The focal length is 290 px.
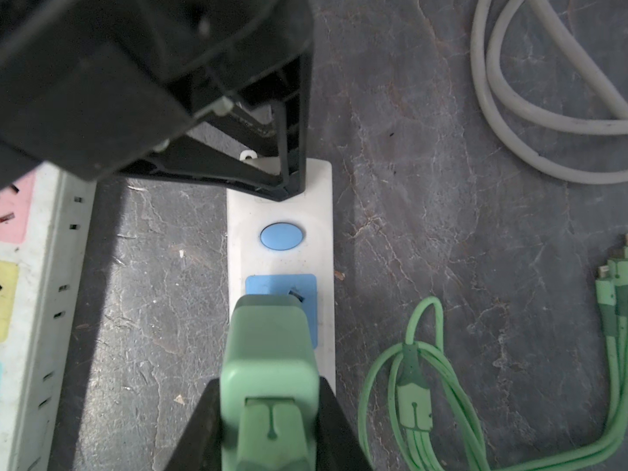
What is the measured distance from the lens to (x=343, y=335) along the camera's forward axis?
17.4cm

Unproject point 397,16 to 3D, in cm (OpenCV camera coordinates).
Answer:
(4.7, -12.0, 18.0)

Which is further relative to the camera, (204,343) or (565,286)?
(565,286)

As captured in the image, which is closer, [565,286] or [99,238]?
[99,238]

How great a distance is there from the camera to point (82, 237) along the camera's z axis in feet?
0.451

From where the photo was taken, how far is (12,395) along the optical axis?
113 mm

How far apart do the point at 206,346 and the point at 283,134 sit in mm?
123

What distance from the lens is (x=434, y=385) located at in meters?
0.185

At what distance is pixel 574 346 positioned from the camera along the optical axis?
201mm

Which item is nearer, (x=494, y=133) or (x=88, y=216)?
(x=88, y=216)

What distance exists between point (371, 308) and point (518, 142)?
122mm

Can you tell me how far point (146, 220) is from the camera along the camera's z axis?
0.497 feet

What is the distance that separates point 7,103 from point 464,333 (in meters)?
0.213

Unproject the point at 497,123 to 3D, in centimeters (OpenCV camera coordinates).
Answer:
(10.2, -6.0, 18.5)

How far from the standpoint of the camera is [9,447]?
11.3 cm

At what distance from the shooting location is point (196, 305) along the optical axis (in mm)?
157

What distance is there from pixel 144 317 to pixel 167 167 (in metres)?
0.108
